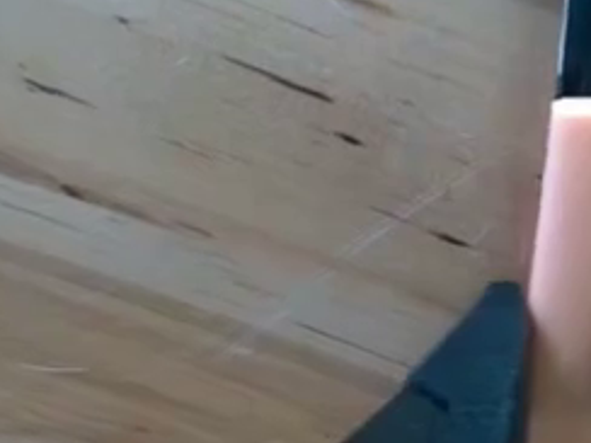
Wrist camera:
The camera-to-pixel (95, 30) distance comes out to 10.7 centimeters.
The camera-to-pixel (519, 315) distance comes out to 8.9 centimeters.
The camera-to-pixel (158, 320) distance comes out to 12.2 centimeters.
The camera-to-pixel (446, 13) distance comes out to 9.5 centimeters.
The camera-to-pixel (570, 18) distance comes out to 8.8 centimeters.
